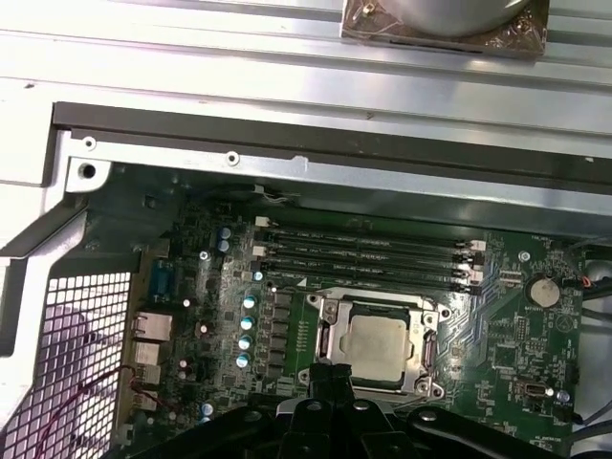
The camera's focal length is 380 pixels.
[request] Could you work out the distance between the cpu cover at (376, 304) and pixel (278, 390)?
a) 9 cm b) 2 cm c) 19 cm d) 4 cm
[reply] a) 9 cm
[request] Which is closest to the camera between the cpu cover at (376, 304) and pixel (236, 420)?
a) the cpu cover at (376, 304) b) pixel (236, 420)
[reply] b) pixel (236, 420)
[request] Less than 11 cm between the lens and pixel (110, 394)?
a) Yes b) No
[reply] b) No
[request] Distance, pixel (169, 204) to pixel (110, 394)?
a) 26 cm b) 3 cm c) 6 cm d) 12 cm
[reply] d) 12 cm
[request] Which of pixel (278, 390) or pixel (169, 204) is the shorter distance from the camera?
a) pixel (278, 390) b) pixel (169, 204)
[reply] b) pixel (169, 204)
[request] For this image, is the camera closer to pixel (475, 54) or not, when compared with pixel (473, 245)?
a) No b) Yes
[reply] a) No
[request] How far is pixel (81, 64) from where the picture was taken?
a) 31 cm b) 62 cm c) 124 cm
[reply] a) 31 cm
